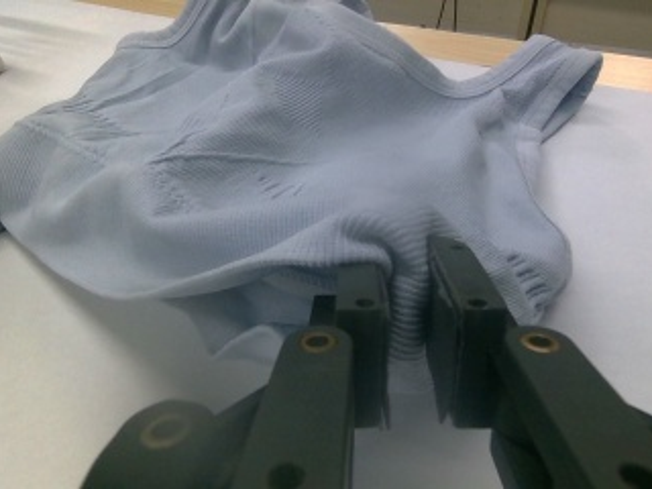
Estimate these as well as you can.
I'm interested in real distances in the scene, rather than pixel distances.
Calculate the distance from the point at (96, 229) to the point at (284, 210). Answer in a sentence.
The distance separating the point at (96, 229) and the point at (284, 210) is roughly 10.4 cm.
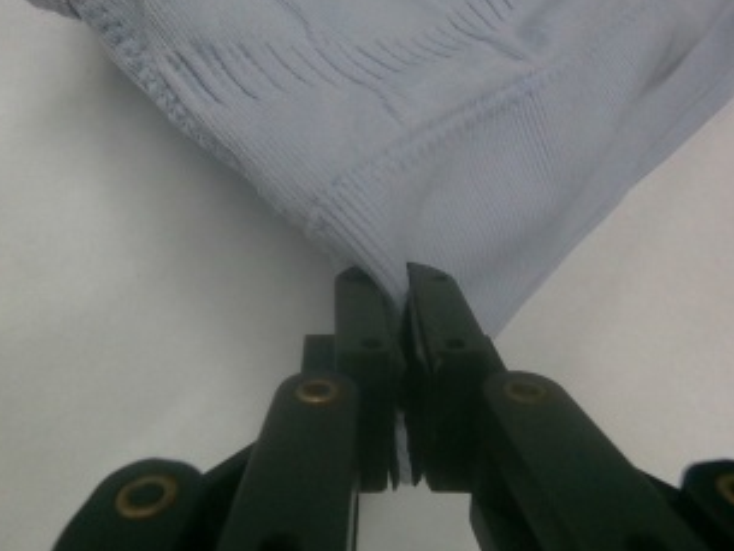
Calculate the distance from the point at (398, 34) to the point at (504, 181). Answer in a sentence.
The distance separating the point at (398, 34) and the point at (504, 181) is roughly 5.9 cm.
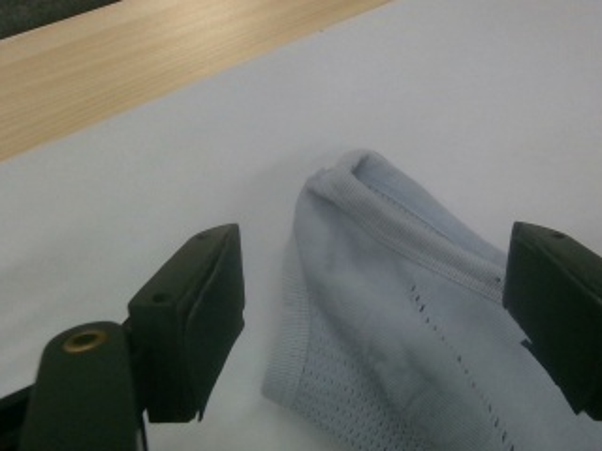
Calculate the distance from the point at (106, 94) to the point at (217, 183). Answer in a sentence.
The distance separating the point at (106, 94) and the point at (217, 183) is roughly 10.6 cm.
